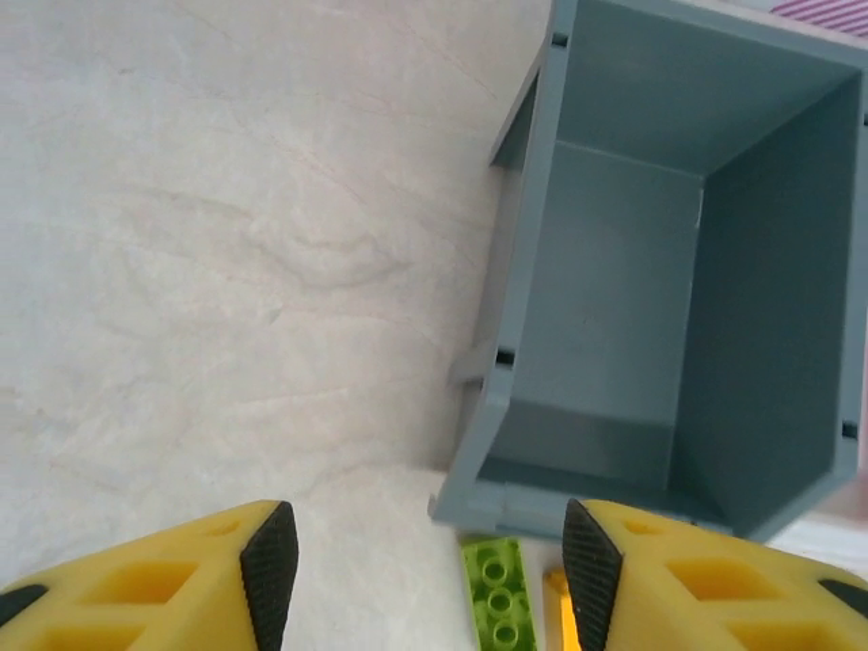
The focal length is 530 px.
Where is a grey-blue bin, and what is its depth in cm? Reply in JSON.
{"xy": [678, 271], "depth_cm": 33.0}
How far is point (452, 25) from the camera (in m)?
0.344
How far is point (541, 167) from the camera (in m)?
0.206
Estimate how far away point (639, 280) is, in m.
0.328
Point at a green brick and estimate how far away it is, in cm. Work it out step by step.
Position in the image: (498, 597)
Opposite edges: (468, 599), (527, 589)
Apparent size = sqrt((527 - 468)^2 + (599 - 589)^2) = 60 px
Physical size: about 3.2 cm
Distance = focal length * physical size / apparent size = 530 * 3.2 / 60 = 28.3 cm
